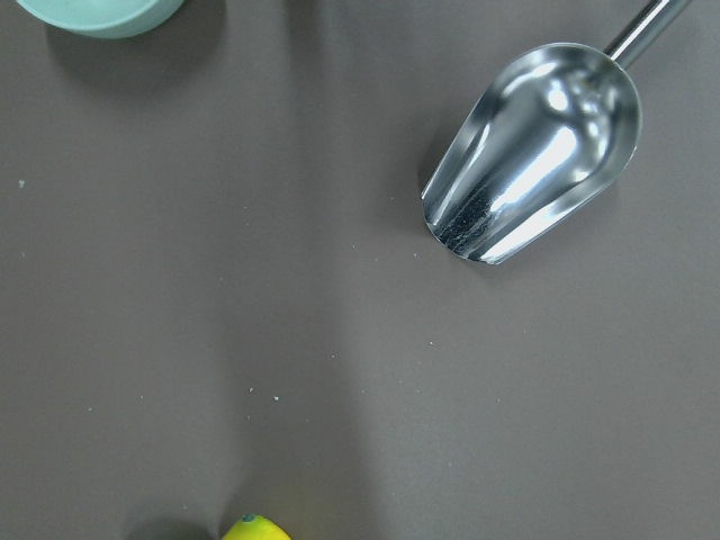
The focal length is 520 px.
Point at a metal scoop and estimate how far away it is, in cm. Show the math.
Location: (551, 134)
Opposite edges: (501, 72), (625, 167)
Size in pixels = sqrt((625 - 501)^2 + (167 - 72)^2) = 156 px
Actual size ≈ 9.6 cm
Depth = focal length * actual size / size in pixels = 520 * 9.6 / 156 = 32.0 cm
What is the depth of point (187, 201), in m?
0.376
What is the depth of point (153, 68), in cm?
37.6
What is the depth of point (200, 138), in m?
0.375
